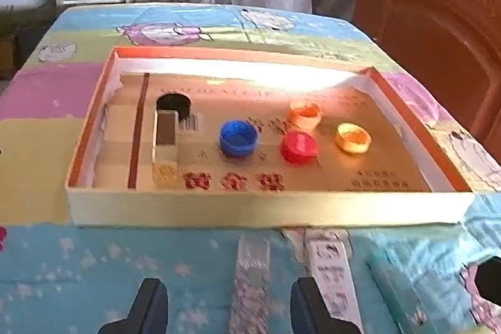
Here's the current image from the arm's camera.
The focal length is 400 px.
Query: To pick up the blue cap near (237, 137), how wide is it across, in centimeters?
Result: 3.2 centimeters
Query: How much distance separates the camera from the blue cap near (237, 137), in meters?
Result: 0.314 meters
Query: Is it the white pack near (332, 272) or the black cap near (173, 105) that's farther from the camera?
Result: the black cap
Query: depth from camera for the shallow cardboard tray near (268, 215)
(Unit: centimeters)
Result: 25.5 centimeters
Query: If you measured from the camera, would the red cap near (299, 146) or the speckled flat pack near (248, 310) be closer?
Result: the speckled flat pack
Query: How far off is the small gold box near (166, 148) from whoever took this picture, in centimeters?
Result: 28.3 centimeters
